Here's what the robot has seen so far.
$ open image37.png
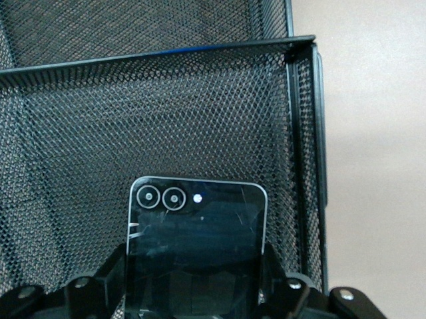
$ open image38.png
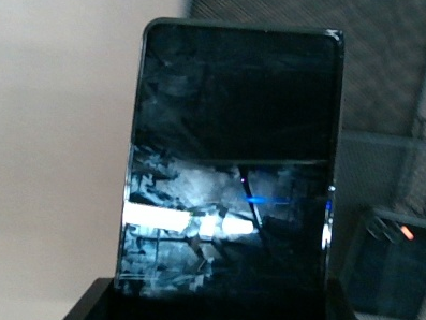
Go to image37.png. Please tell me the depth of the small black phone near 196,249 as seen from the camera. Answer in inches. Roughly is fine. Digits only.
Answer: 6
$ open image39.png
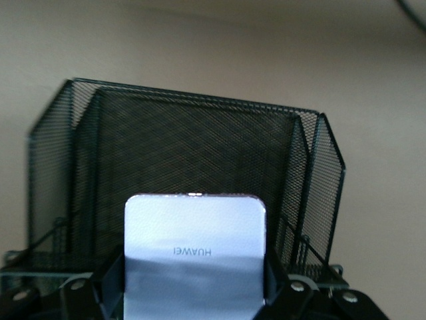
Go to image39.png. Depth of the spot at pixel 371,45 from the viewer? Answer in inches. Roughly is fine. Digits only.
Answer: 13
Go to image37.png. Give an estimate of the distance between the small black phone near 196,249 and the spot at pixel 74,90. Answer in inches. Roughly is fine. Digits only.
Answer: 8
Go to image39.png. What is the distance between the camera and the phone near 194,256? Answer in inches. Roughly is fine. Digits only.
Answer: 5
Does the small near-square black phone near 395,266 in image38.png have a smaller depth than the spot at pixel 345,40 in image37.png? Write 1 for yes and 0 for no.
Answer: 0
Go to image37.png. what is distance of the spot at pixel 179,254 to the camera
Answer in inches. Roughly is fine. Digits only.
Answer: 6
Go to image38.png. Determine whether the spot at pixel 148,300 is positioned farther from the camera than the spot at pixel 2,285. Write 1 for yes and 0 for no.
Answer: 0
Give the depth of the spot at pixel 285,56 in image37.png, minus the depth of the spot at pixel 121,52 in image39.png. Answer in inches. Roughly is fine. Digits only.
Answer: -7
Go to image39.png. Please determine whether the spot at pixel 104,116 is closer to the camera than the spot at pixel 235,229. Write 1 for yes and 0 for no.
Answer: 0
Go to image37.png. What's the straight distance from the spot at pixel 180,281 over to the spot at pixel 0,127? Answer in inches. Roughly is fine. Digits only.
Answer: 9
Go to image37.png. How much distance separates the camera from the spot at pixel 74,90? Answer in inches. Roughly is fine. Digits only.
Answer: 10
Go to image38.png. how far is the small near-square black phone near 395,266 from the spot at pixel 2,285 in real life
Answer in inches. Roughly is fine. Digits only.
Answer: 15
